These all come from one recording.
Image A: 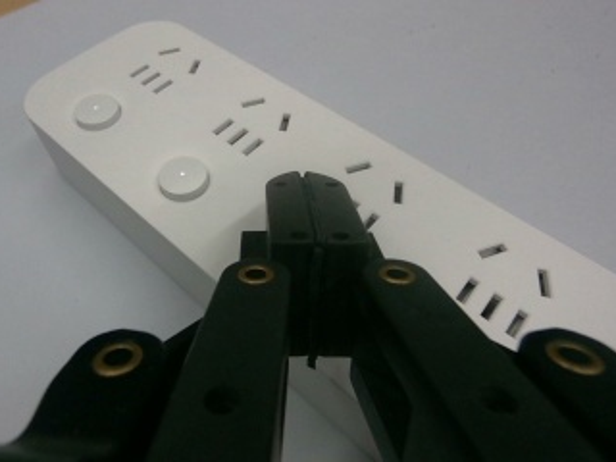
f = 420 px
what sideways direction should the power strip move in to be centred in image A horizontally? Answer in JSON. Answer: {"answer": "right"}
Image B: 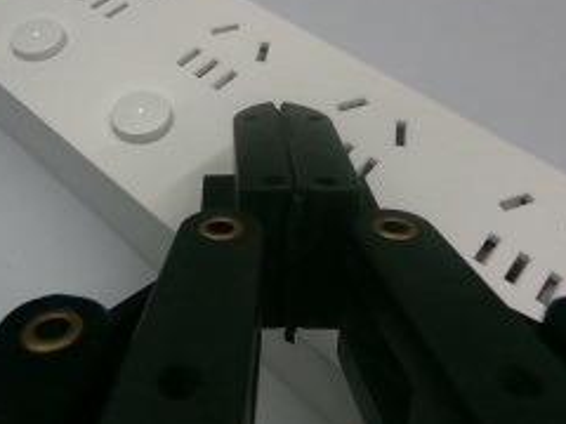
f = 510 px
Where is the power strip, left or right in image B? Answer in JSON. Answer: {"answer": "right"}
